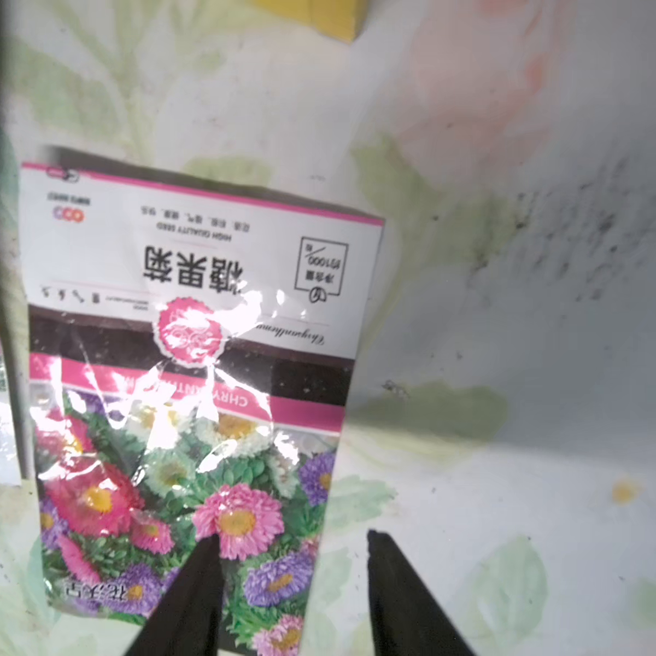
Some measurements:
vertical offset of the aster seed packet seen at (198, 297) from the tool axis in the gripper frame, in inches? 1.8in up.
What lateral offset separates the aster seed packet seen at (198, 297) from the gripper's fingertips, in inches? 1.2in left.
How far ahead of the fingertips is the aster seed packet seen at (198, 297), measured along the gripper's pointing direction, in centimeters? 5.4cm.
